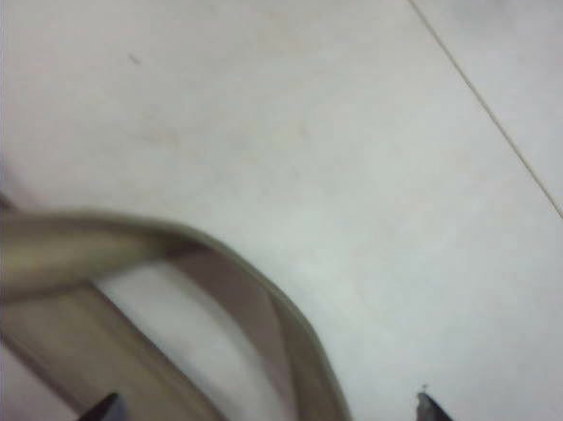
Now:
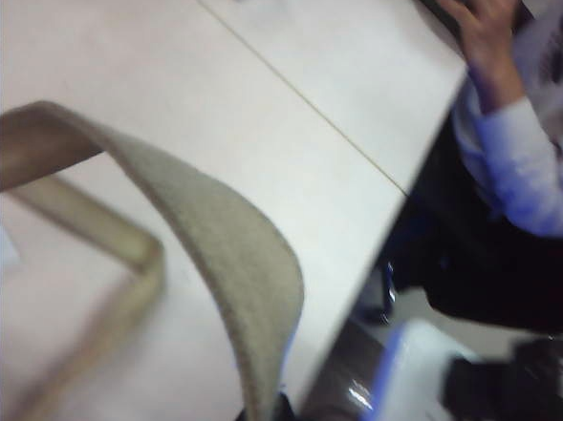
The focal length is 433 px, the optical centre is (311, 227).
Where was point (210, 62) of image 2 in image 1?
[391, 69]
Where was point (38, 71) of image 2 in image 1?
[91, 27]
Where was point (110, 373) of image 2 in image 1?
out of view
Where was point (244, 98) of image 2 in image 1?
[433, 140]
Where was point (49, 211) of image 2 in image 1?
[32, 325]
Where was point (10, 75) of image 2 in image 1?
[33, 25]
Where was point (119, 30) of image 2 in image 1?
out of view
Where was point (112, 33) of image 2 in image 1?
out of view
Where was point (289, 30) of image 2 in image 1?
[511, 40]
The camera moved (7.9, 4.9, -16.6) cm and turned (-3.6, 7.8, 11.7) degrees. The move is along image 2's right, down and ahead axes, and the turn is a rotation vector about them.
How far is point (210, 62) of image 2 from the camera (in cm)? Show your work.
Same point in image 1: (391, 69)
Lens distortion: small
With the camera's turn undone = (391, 69) rotated by (3.6, -7.8, -11.7) degrees = (296, 32)
Shift in x = 296 - 210 = 86 px
Pixels from centre = 296 - 311 = -15 px
Depth = (focal length * move right - pixels from centre * move ahead) / shift = (433 * 7.9 - (-15) * (-16.6)) / 86 = (3420.7 - 249) / 86 = 3171.7 / 86 = 36.9 cm
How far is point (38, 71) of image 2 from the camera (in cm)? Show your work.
Same point in image 1: (91, 27)
Lens distortion: small
With the camera's turn undone = (91, 27) rotated by (3.6, -7.8, -11.7) degrees = (-42, 35)
Shift in x = -42 - 38 = -80 px
Pixels from centre = -42 - 311 = -353 px
Depth = (focal length * move right - pixels from centre * move ahead) / shift = (433 * 7.9 - (-353) * (-16.6)) / (-80) = (3420.7 - 5859.8) / (-80) = -2439.1 / (-80) = 30.5 cm
